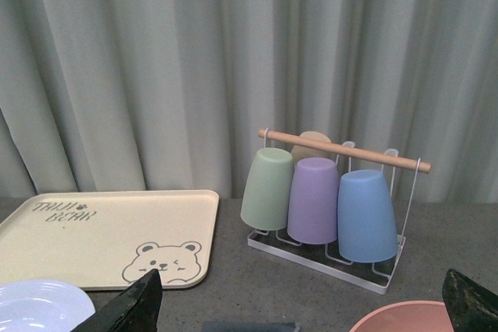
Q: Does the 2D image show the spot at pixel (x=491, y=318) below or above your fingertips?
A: below
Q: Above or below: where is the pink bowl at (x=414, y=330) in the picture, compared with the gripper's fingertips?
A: below
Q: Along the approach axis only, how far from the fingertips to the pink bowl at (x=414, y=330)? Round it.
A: 0.15 m
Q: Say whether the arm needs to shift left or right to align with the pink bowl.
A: right
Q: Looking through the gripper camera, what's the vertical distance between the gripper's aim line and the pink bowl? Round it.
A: down 0.21 m
